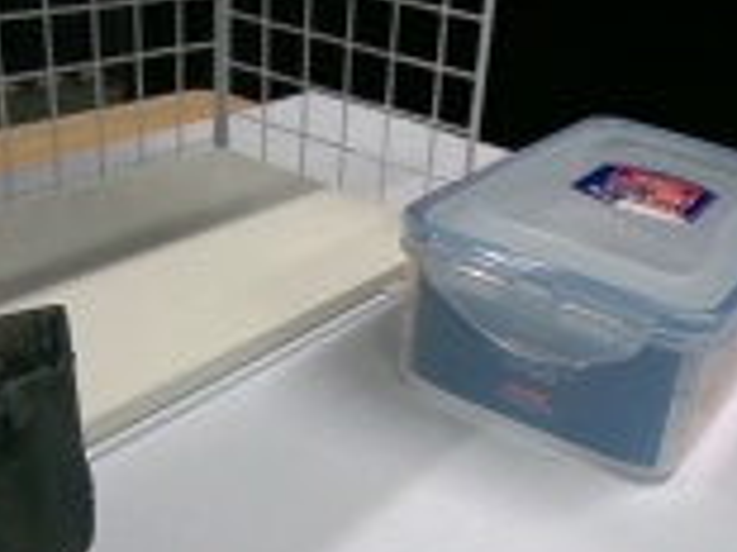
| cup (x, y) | cup not found |
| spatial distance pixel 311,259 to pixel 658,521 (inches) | 7.6 |
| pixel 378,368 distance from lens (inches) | 15.8 |
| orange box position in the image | no orange box visible |
